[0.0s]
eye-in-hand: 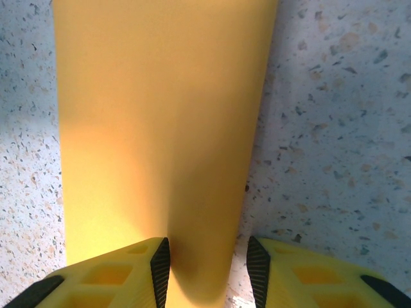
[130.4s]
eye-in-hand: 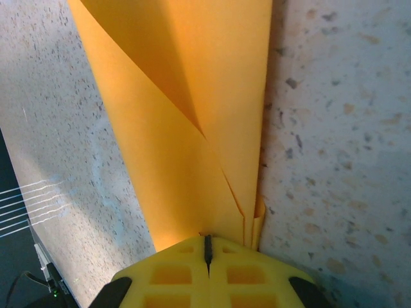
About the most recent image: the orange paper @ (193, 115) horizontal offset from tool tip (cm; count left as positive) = +0.5
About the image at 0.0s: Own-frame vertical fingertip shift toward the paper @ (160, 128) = up
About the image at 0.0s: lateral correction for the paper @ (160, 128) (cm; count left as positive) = +1.8
